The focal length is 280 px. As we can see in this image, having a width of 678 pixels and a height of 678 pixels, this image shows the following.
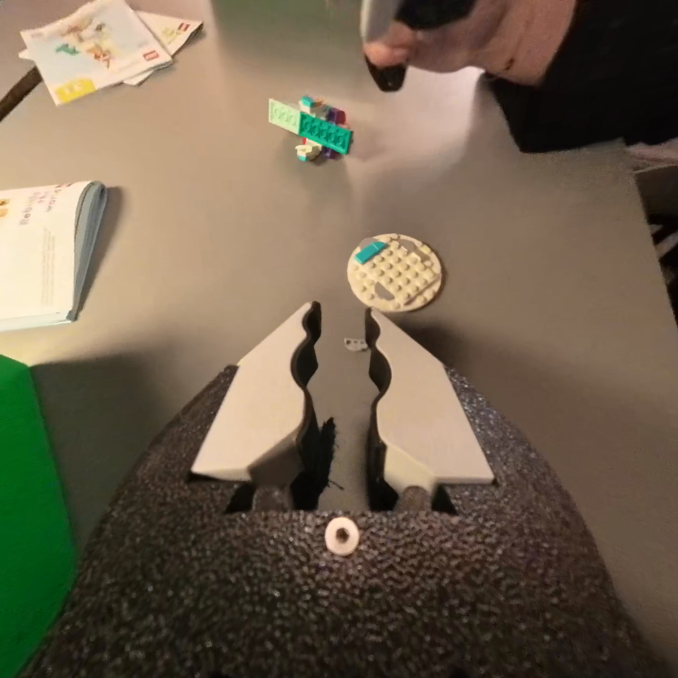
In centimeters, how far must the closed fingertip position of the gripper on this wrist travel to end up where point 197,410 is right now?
9.1

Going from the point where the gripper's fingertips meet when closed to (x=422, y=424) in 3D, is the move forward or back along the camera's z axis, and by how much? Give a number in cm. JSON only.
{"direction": "back", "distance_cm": 7.7}

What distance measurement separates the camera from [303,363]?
0.332 ft

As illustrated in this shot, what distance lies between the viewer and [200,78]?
301 millimetres

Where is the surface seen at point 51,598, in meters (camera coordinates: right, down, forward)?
(-0.119, 0.107, 0.117)

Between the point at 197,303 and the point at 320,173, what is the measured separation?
0.148m

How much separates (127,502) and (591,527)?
7.58 inches

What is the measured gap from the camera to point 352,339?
180 millimetres

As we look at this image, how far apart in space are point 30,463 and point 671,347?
361 mm

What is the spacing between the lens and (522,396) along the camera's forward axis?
0.163 meters

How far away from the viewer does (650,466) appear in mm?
147

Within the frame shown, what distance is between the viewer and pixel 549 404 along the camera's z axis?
0.161 metres

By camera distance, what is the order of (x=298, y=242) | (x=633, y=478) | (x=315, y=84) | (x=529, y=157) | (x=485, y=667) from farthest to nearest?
1. (x=315, y=84)
2. (x=529, y=157)
3. (x=298, y=242)
4. (x=633, y=478)
5. (x=485, y=667)

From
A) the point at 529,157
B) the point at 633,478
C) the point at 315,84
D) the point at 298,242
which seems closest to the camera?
the point at 633,478

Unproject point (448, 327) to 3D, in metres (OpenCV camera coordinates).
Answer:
(0.070, -0.007, 0.182)

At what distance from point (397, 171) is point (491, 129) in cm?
10.1

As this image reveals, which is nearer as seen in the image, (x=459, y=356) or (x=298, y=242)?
(x=459, y=356)

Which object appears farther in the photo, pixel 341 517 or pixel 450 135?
pixel 450 135

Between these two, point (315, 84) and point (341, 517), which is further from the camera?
point (315, 84)

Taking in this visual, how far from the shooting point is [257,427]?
0.074 metres

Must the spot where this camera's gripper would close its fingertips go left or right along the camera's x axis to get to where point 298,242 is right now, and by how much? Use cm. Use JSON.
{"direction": "left", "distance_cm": 3.1}

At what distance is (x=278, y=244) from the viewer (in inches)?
8.36

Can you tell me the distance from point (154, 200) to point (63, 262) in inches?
3.20

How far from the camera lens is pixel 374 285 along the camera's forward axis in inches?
7.50

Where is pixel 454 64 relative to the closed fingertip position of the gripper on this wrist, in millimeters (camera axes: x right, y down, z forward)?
(88, -194, 65)

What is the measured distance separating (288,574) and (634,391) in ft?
0.693

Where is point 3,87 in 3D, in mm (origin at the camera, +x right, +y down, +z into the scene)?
(-360, -270, 305)
